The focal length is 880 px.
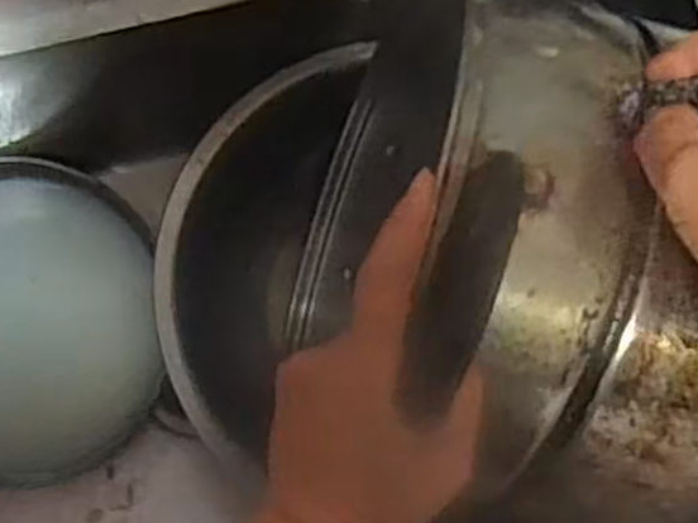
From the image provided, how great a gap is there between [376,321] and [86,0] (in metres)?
0.274

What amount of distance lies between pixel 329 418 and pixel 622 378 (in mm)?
119

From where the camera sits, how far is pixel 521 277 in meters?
0.358

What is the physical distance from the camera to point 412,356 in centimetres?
31.2

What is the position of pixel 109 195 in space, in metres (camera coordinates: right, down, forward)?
(-0.170, -0.047, 0.602)

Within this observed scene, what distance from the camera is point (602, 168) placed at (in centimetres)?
36.6

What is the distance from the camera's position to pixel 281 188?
25.59 inches

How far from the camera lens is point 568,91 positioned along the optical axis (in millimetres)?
376

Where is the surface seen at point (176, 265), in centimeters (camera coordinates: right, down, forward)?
(-11.3, 0.3, 55.9)

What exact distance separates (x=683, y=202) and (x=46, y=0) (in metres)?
0.336

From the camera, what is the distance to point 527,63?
37.6 cm

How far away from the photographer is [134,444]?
0.616 meters

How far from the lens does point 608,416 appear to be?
1.240 feet

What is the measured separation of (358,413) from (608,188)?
13.2cm

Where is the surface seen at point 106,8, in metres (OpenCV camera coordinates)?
(-0.136, -0.142, 0.477)

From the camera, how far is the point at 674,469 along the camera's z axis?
0.388 m
